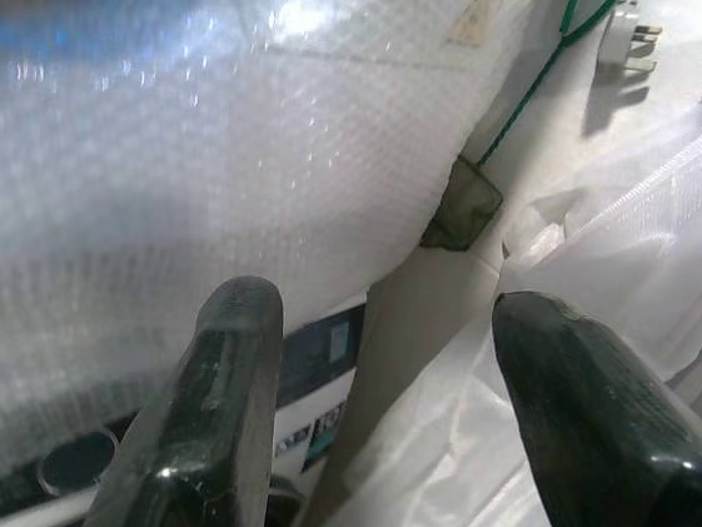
Depth of pixel 335,197 minus depth of pixel 195,155? Roughly is fine. Tell me briefly. -> 8 centimeters more distance.
Find the depth of pixel 3,230. Roughly is fine. Tell me briefly. -> I'd estimate 20 centimeters.
I want to know how far pixel 658,324 is from the camera. Roughly is fine. Tell me briefly. -> About 36 centimeters from the camera.
Looking at this photo, is pixel 468,309 or pixel 99,203 farther from where the picture was taken? Tell me briefly. -> Probably pixel 468,309.
Let me know whether pixel 579,69 is farther from the camera than 80 centimeters. Return a boolean. -> false
Now find how far pixel 579,69 is from pixel 335,197. Roughly is fine. Tell me briefly. -> Just about 27 centimeters.
